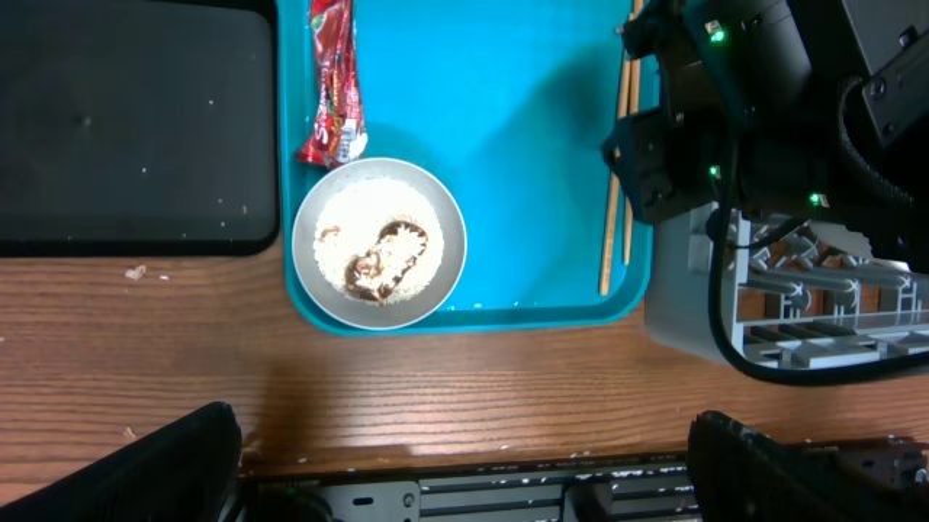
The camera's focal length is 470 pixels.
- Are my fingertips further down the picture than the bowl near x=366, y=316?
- yep
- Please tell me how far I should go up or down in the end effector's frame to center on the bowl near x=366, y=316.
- down: 0.113 meters
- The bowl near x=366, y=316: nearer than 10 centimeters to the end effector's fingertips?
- nope
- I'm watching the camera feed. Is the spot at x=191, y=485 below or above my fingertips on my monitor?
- below
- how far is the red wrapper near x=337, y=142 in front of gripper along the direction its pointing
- 0.251 meters
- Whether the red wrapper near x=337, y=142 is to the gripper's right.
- nope
